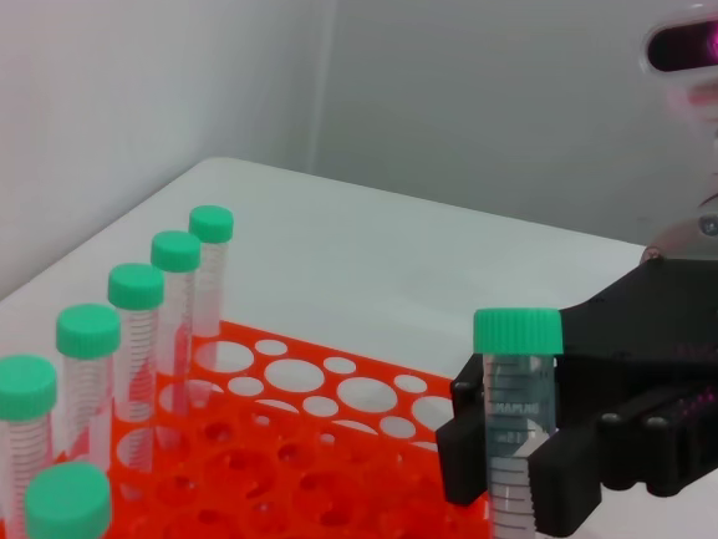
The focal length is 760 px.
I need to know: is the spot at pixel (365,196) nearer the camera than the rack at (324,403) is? no
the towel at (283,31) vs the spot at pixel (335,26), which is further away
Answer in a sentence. I can't see the towel here.
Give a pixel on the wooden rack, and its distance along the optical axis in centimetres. I can't spot any wooden rack.
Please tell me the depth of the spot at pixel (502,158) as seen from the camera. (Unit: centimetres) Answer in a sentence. The distance between the lens and the spot at pixel (502,158) is 103.1 centimeters.
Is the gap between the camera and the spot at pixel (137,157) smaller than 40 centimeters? no
